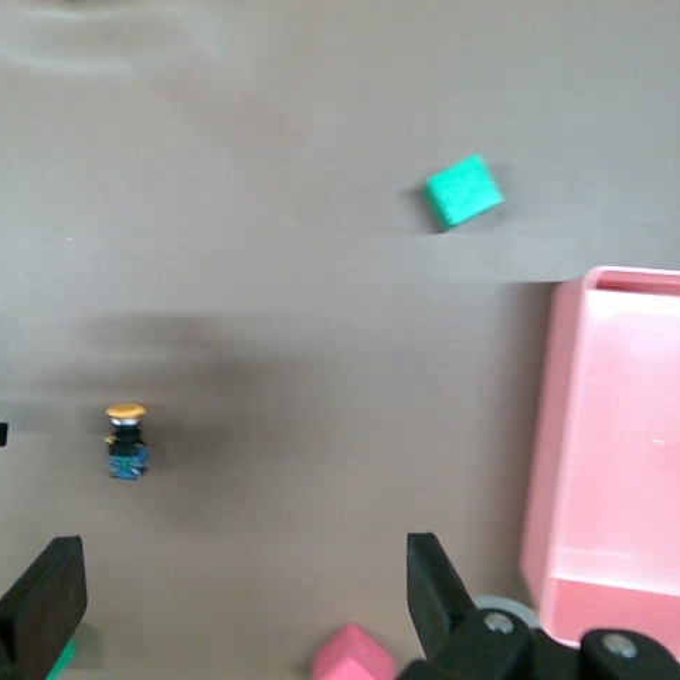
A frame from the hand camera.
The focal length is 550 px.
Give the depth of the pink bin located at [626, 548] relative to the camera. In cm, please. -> Somewhere near 54.4 cm.
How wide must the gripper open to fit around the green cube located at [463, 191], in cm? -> Just about 5.6 cm.
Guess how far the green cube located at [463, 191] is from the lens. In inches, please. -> Roughly 19.5 in.
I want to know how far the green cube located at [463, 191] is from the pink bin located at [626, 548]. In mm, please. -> It's about 392 mm.
